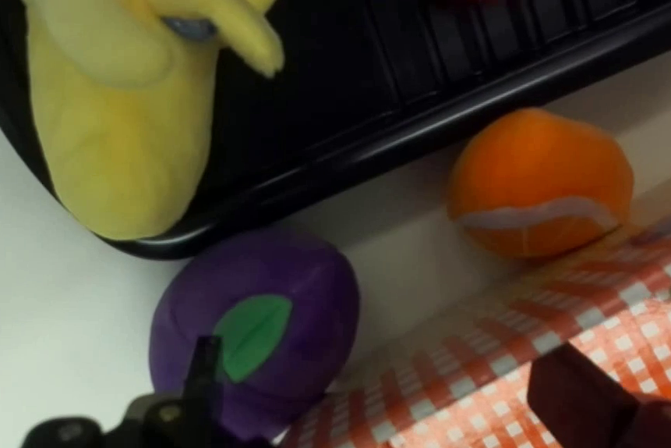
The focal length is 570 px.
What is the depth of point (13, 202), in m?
0.230
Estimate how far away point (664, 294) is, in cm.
22.3
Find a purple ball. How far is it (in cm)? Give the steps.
Position in the image: (261, 312)
Endpoints: (173, 278), (340, 372)
Size in pixels = √((340 - 173)² + (372 - 278)²) = 192 px
Actual size ≈ 6.4 cm
Depth = focal length × actual size / size in pixels = 570 × 6.4 / 192 = 19.0 cm
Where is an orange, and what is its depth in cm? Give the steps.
Position in the image: (542, 183)
Endpoints: (503, 116), (570, 252)
Size in pixels = √((570 - 503)² + (252 - 116)²) = 152 px
Actual size ≈ 4.8 cm
Depth = focal length × actual size / size in pixels = 570 × 4.8 / 152 = 18.0 cm
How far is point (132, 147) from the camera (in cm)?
15.9
